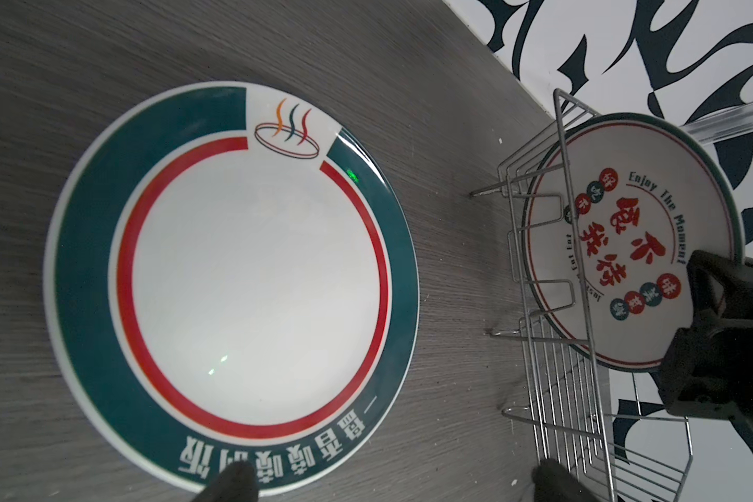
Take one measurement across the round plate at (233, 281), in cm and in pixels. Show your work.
Real size ≈ 20.5 cm
Edge pixels: (45, 288), (417, 288)
Size in pixels = 417 − 45 = 372 px
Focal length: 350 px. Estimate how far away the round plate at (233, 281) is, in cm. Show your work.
Depth = focal length × real size / size in pixels = 350 × 20.5 / 372 = 19.3 cm
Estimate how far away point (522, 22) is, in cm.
46.0
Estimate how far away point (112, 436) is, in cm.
13.1
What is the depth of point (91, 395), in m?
0.13
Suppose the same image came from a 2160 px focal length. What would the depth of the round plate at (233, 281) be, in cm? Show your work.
Depth = focal length × real size / size in pixels = 2160 × 20.5 / 372 = 119.0 cm
